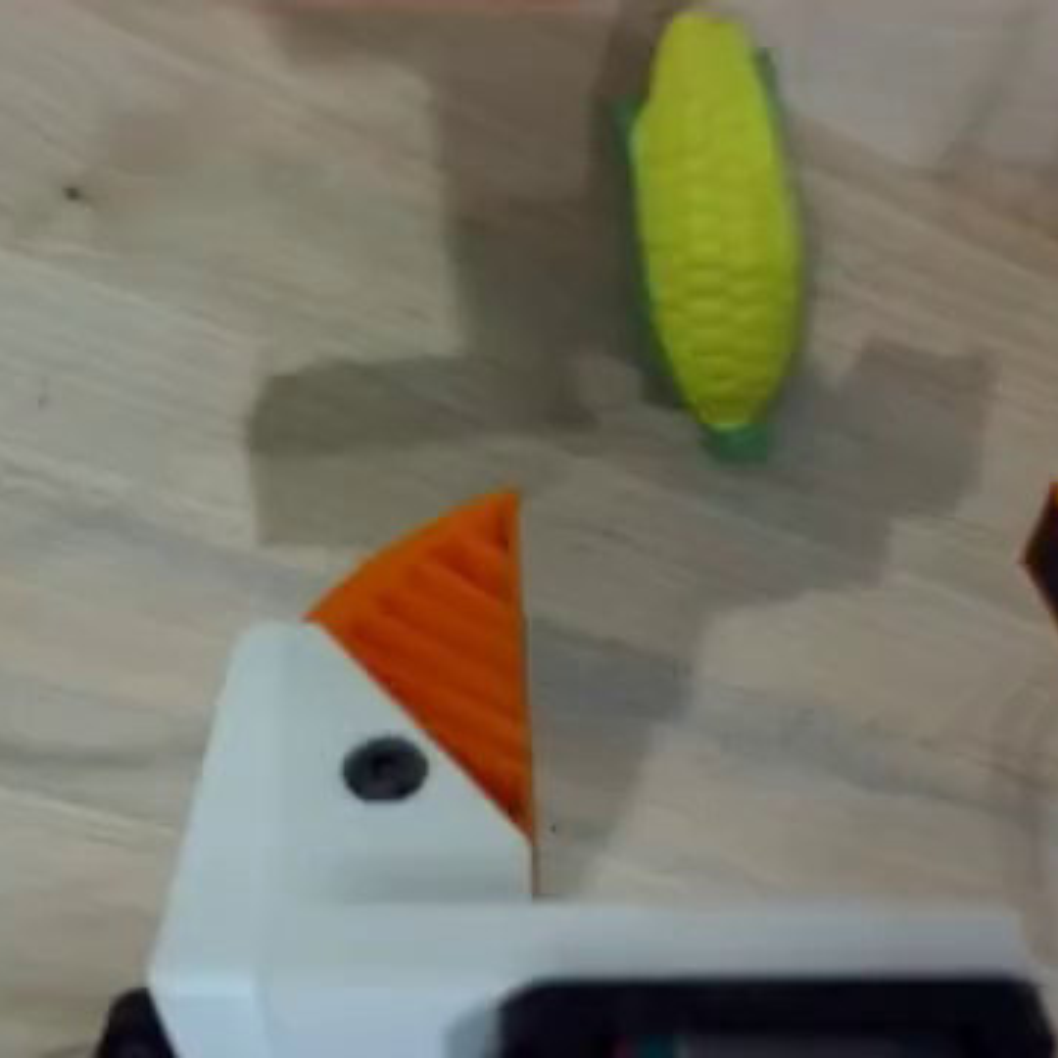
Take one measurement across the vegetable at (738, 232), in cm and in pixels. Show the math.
Physical span ≈ 3.5 cm
Endpoints: (635, 244), (802, 226)
Span in pixels = √((802 − 635)² + (244 − 226)²) = 168 px
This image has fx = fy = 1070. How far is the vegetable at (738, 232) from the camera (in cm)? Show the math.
Distance = focal length × physical span / span in pixels = 1070 × 3.5 / 168 = 22.3 cm
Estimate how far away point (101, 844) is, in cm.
27.5
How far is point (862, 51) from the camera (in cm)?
24.5
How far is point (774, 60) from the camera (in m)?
0.241
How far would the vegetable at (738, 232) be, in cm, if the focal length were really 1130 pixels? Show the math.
Distance = focal length × physical span / span in pixels = 1130 × 3.5 / 168 = 23.5 cm
